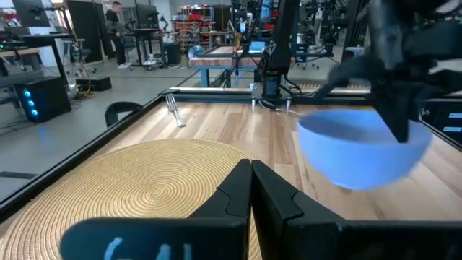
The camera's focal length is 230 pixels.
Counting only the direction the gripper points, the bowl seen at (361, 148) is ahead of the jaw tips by 5.4 inches.
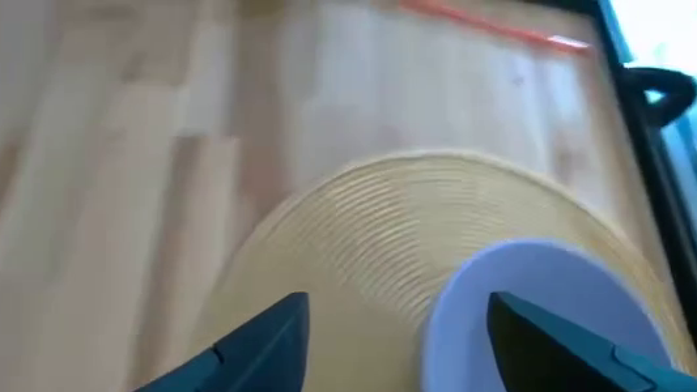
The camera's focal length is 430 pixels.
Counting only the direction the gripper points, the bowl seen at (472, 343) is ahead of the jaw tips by 4.9 inches.
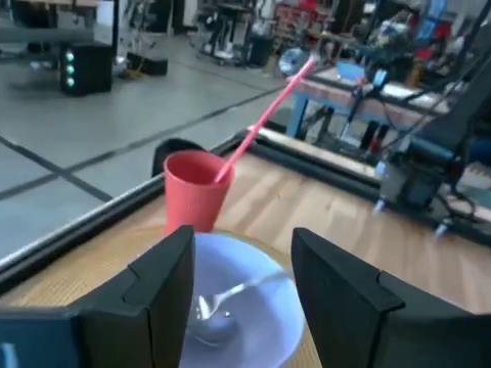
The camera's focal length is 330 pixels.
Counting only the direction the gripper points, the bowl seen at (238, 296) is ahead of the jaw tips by 7.5 inches.
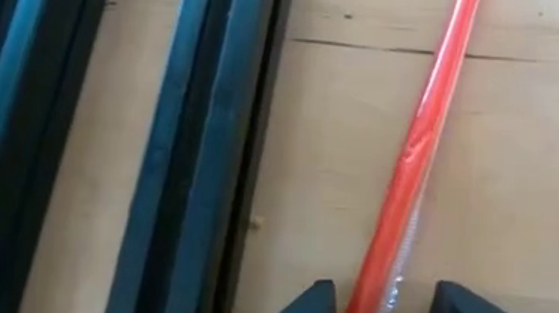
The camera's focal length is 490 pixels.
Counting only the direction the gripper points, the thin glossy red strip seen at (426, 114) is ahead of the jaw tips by 0.9 inches.
